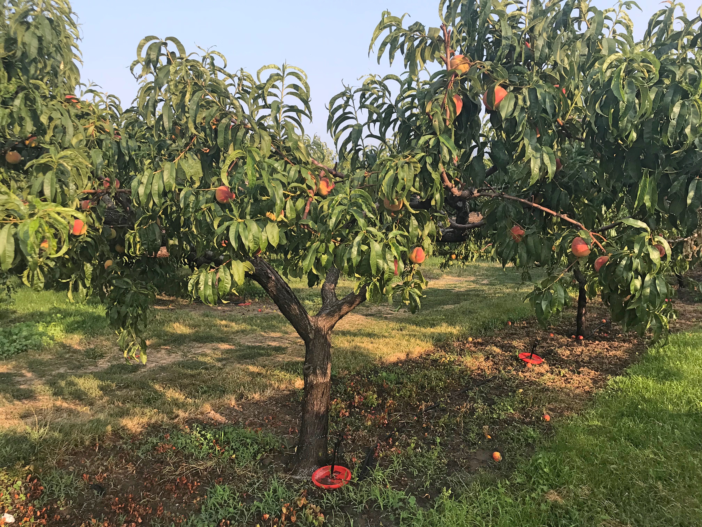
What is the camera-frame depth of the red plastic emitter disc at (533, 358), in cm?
645.7
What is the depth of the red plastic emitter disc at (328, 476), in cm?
350.2
